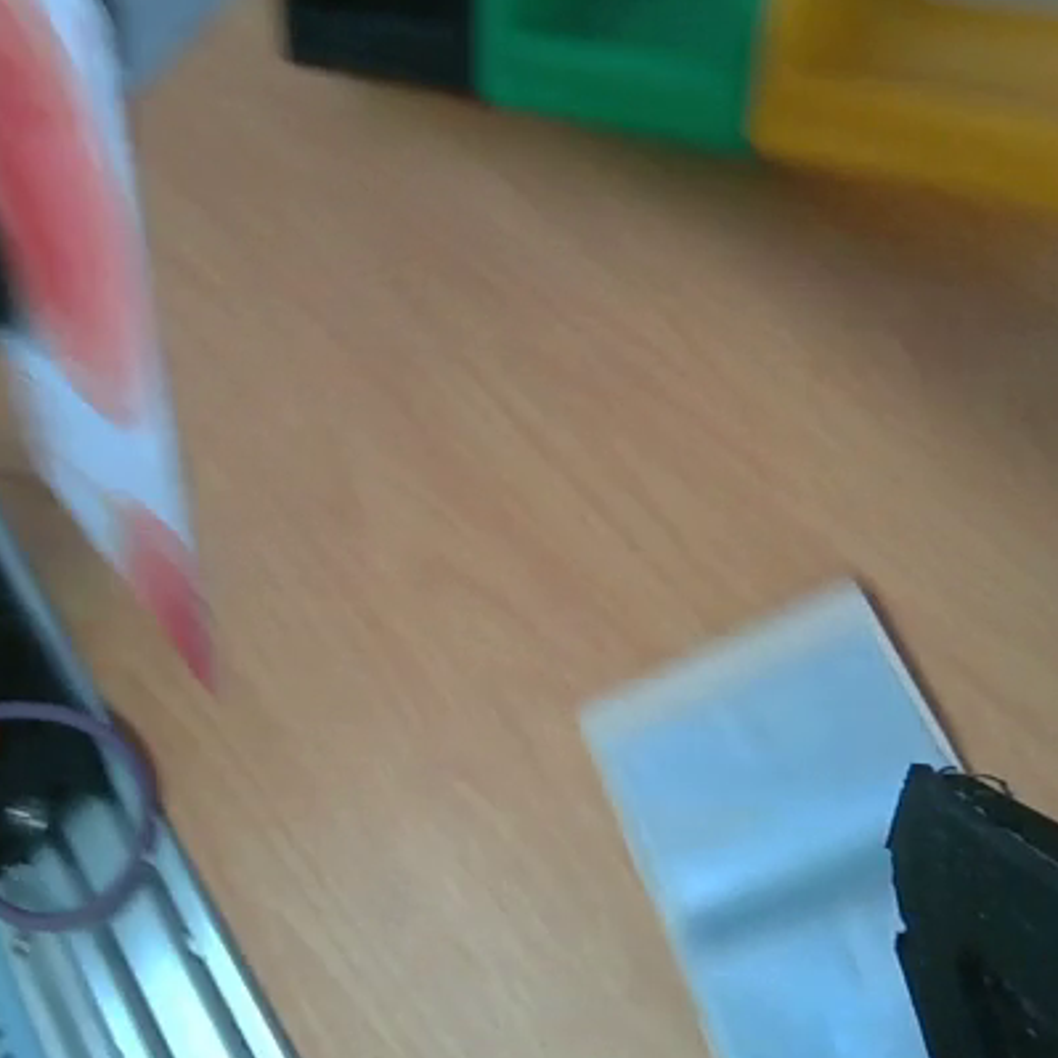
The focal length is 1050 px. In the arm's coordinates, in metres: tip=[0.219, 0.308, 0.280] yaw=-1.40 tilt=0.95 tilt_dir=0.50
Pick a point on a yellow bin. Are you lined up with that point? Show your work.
Yellow bin: pixel (990, 115)
Going straight down, the gripper lands at: (767, 901)
Offset right in the image ≈ 0.105 m
Offset up in the image ≈ 0.232 m
Image right, in the arm's axes = (cos(yaw), sin(yaw)) = (cos(-1.40), sin(-1.40)) = (0.170, -0.985)
Image up, in the arm's axes = (-sin(yaw), cos(yaw)) = (0.985, 0.170)
Move = offset right · image right + offset up · image up = 0.105 · (0.170, -0.985) + 0.232 · (0.985, 0.170) = (0.246, -0.064) m
New position = tip + move = (0.219, 0.308) + (0.246, -0.064) = (0.465, 0.244) m
Distance to move = √(0.246² + (-0.064)²) = 0.254 m
Lined up (within 0.02 m)? 0.254 ≥ 0.02, so no
